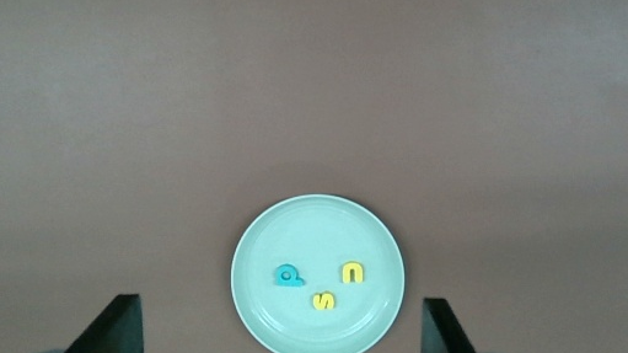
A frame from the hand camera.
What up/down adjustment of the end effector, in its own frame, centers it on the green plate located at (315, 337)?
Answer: Down by 0.225 m.
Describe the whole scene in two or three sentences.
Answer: A round, pale turquoise plate sits on a plain brownish-grey surface, with three small letter-shaped pieces on it, one blue and two yellow. Two dark gripper fingers reach in from the bottom edge of the photo, one on each side of the plate.
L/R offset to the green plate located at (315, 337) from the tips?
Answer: Right by 0.011 m.
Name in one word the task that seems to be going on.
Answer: Sorting
